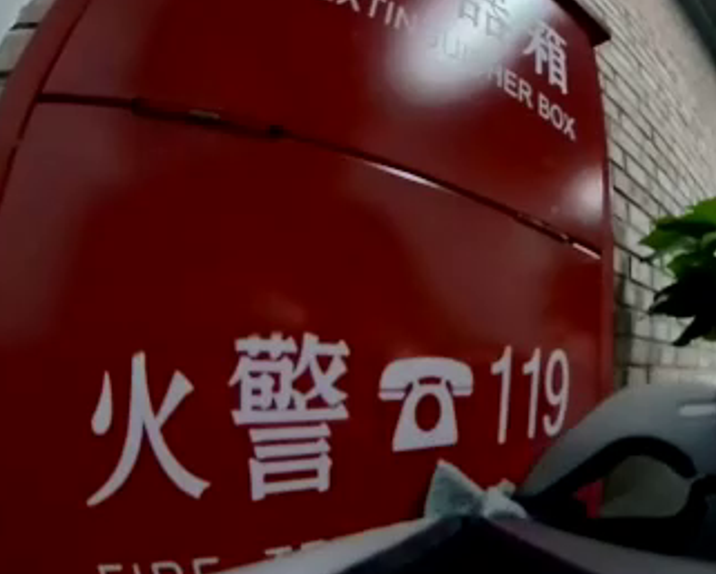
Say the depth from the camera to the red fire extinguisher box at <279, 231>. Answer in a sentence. The z-distance from the camera to the red fire extinguisher box at <279, 231> is 122 mm.
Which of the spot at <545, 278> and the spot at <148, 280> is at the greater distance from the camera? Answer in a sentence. Of the pair the spot at <545, 278> and the spot at <148, 280>, the one farther out is the spot at <545, 278>.
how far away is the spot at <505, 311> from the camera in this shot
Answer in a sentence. The estimated depth of the spot at <505, 311> from the camera is 156 mm.
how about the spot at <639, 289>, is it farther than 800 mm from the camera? no
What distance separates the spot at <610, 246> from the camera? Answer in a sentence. As far as I can tell, the spot at <610, 246> is 201 mm from the camera.
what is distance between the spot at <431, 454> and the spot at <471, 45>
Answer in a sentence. As the crow flies, the spot at <431, 454> to the spot at <471, 45> is 215 mm.
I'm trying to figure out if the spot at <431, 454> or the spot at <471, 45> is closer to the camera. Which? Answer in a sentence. Of the spot at <431, 454> and the spot at <471, 45>, the camera is closer to the spot at <431, 454>.
